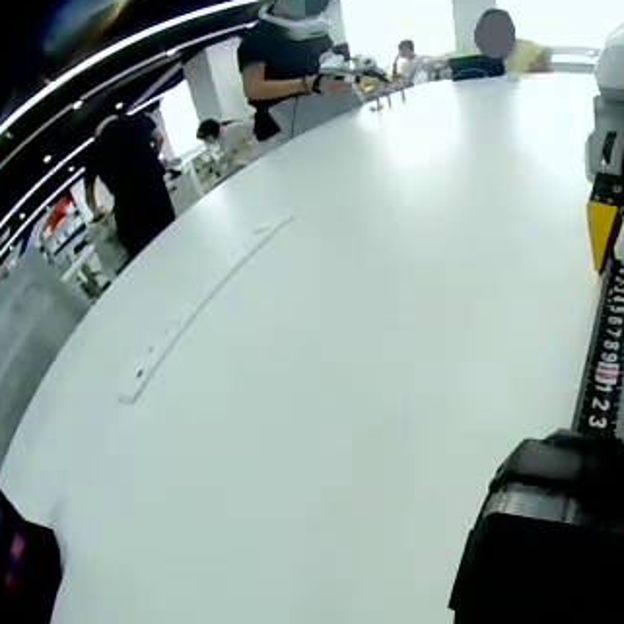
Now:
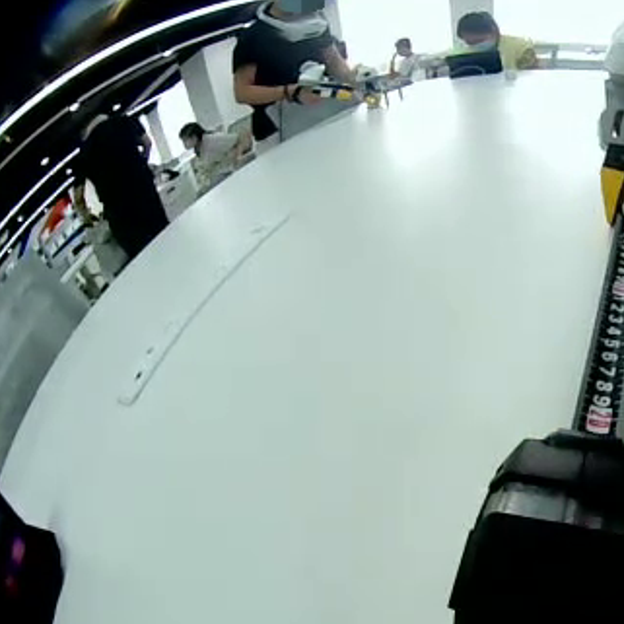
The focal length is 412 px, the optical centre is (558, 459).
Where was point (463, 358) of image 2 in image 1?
[464, 360]
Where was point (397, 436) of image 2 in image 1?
[398, 437]
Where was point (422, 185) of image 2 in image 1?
[424, 188]
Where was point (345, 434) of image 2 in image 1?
[346, 434]
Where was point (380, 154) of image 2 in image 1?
[382, 157]
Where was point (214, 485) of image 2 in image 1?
[215, 484]
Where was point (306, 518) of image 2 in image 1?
[306, 517]
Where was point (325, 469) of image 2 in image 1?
[326, 469]
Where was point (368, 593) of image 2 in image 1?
[368, 593]
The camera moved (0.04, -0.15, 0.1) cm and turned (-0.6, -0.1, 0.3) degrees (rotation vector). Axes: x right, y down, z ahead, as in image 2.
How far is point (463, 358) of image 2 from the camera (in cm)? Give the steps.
Match in image 1: (464, 360)
Lens distortion: small
Without the rotation = (464, 360) rotated by (0.6, 0.1, -0.3) degrees = (464, 356)
Disparity in y = 356 - 358 = -2 px, too small to triangulate
Depth by eye ≈ 22.9 cm
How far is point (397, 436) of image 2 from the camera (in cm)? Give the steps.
Match in image 1: (398, 437)
Lens distortion: too large to triangulate
Depth by eye ≈ 20.4 cm
